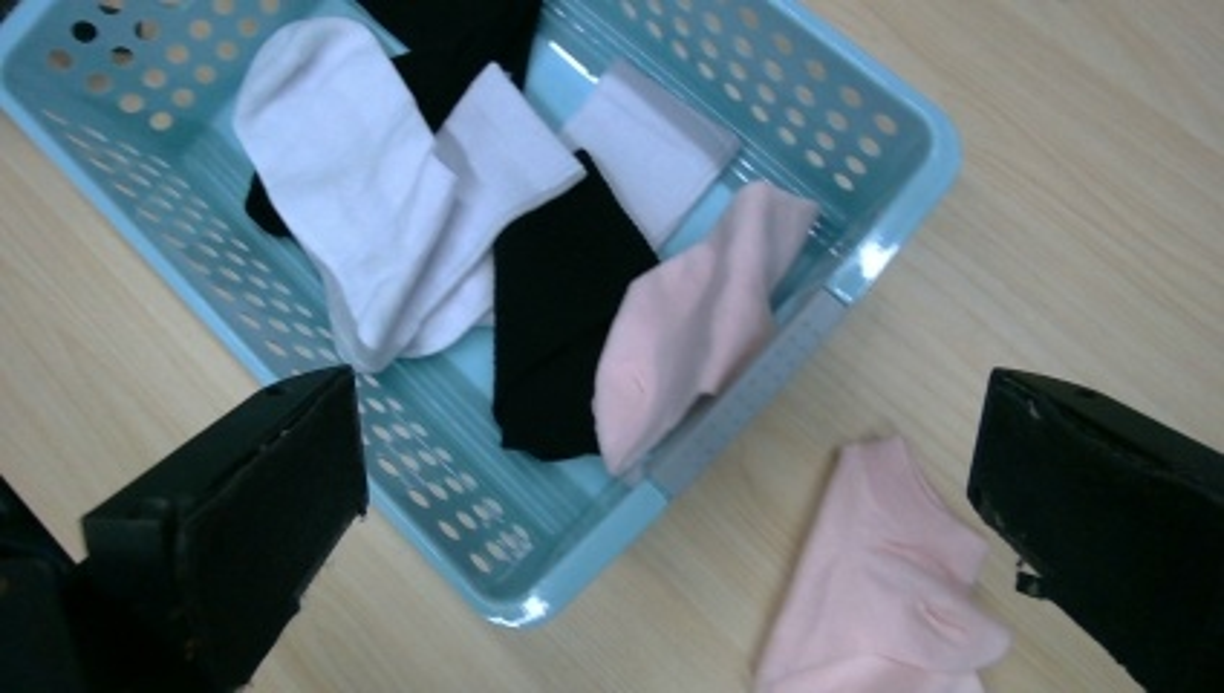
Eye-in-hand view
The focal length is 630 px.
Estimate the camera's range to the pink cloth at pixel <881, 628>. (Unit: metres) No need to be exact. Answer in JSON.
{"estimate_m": 0.24}
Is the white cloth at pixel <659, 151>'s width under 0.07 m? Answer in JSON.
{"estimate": true}
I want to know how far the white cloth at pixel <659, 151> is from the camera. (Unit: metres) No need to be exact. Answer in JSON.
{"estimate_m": 0.28}
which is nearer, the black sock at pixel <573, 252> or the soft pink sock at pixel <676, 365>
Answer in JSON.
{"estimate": "soft pink sock"}
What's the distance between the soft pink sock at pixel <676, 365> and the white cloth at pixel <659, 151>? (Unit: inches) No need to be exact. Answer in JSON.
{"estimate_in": 4}
